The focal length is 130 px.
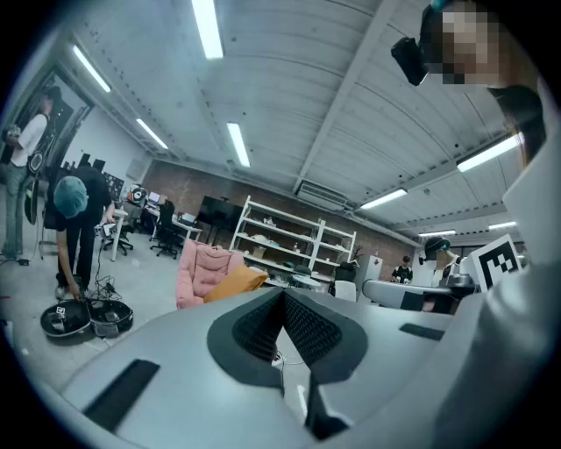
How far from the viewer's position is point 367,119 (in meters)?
1.257

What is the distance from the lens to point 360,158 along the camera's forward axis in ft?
6.439

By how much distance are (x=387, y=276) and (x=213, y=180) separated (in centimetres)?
685.8

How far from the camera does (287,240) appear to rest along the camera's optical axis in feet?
12.271

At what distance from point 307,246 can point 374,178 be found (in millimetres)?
2455

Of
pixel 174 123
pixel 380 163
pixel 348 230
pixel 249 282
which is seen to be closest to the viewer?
pixel 249 282

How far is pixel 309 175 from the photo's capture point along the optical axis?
3127mm

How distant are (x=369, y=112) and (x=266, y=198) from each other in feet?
10.450

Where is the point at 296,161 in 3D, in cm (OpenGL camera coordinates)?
(30.3, 133.5, -273.8)

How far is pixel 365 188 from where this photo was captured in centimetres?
277.9

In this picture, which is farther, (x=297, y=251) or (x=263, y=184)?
(x=263, y=184)

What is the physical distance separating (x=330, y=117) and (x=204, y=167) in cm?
398.6

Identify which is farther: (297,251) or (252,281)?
(297,251)

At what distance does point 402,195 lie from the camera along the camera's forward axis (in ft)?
6.206

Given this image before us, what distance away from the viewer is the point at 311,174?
118.60 inches

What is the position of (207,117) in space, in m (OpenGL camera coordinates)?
(-1.329, 1.847, -1.781)

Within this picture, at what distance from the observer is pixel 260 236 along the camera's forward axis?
319.7cm

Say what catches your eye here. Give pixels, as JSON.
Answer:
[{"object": "grey casing", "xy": [175, 387]}]
